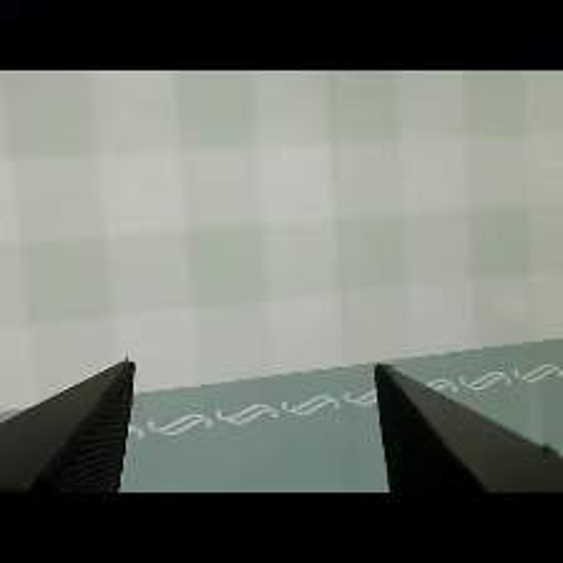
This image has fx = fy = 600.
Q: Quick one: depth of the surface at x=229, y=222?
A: Approx. 11.8 inches.
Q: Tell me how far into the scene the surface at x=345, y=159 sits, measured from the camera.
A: Approx. 12.2 inches.
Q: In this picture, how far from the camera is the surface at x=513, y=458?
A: Approx. 3.2 inches.
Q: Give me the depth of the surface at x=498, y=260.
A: Approx. 13.3 inches.
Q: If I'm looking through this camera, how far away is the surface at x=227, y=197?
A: Approx. 11.8 inches.
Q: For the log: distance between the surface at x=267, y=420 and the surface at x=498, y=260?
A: Approx. 6.2 inches.
